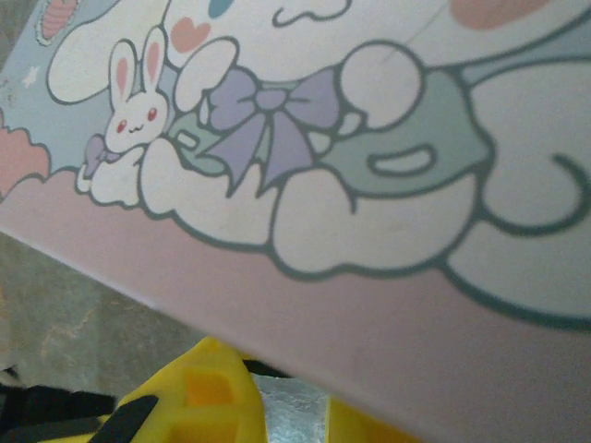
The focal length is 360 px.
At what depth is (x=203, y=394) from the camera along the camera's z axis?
7.3cm

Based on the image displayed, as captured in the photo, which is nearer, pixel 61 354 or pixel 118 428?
pixel 118 428

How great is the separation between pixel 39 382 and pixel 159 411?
530 mm

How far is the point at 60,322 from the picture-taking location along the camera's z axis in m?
0.381

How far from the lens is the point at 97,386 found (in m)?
0.360

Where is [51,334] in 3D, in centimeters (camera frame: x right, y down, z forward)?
(-28.0, 13.1, 40.3)

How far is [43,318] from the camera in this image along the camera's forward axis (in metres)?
0.407

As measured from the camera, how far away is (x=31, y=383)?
475 millimetres

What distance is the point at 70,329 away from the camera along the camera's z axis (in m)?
0.370

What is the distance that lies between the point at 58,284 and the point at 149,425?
38.0 cm

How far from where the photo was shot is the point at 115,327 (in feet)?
1.031

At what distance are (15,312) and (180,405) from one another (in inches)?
20.89

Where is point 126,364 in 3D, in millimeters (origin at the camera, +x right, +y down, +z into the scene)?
(-153, 129, 317)

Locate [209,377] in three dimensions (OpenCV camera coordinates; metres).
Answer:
(-0.018, 0.032, 0.072)

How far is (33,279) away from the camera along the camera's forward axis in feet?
1.315

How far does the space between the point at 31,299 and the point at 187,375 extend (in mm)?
453

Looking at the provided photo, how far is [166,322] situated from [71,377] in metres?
0.220

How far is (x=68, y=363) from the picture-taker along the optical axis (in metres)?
0.391

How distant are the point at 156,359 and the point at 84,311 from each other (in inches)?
4.41
